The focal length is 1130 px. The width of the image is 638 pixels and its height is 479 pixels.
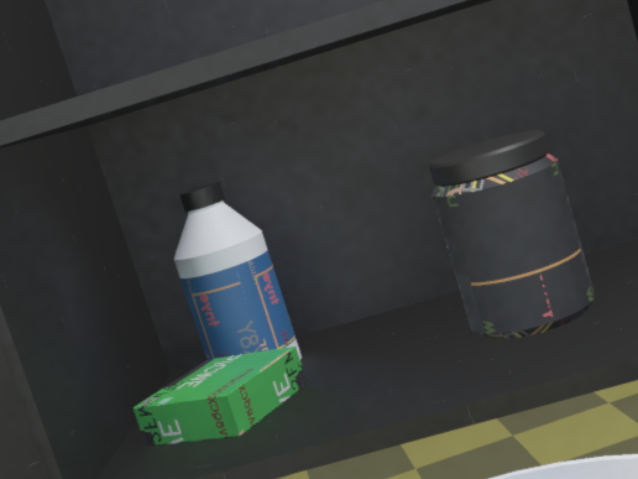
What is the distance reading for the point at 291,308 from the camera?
0.892 m

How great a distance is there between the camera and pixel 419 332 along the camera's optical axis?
79.3 cm

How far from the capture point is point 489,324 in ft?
2.326

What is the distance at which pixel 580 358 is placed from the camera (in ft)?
2.062

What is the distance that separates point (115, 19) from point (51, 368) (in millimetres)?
313

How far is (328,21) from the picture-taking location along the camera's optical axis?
0.583 m

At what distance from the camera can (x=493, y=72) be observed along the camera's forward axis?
85.1 centimetres

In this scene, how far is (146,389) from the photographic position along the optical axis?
32.82 inches

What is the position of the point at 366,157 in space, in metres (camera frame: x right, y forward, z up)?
(0.037, 0.868, 0.063)

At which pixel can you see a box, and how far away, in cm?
[220, 397], 67.9 cm

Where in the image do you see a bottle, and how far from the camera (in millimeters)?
(229, 279), 785 millimeters

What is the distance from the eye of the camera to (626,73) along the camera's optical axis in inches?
33.24

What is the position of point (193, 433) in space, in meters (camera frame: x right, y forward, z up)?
(-0.077, 0.698, -0.120)
